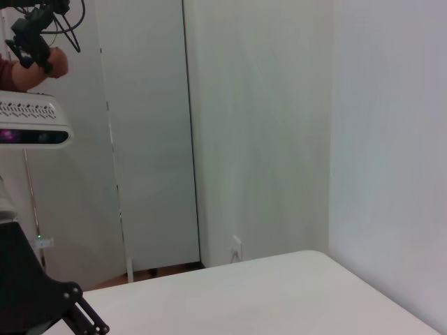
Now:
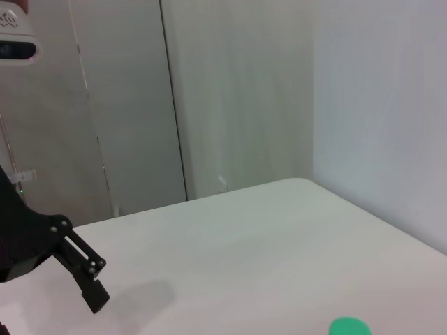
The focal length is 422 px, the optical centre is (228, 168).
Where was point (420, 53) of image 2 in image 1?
[431, 147]
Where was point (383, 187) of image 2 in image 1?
[395, 270]
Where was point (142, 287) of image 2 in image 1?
out of view
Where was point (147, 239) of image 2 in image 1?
[160, 307]
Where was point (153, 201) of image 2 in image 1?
[166, 254]
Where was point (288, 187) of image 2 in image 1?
[302, 260]
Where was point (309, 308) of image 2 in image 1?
out of view
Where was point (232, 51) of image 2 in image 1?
[252, 117]
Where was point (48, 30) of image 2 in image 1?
[81, 86]
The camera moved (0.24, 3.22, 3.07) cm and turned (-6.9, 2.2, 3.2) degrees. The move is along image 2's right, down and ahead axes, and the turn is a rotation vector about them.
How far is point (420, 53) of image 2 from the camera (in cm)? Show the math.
Same point in image 1: (431, 147)
Lens distortion: small
Corrected for the turn = (431, 147) rotated by (6.9, -2.2, -3.2) degrees = (411, 85)
Shift in y = 85 - 53 = 32 px
Pixels from centre = 85 - 168 = -83 px
Depth = (focal length · move down - pixels from centre · move ahead) / shift = (422 · 3.22 - (-83) · 3.07) / 32 = (1358.84 - (-254.81)) / 32 = 1613.65 / 32 = 50.4 cm
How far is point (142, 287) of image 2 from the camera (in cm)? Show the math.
Same point in image 1: out of view, so can't triangulate
Estimated depth ≈ 49.3 cm
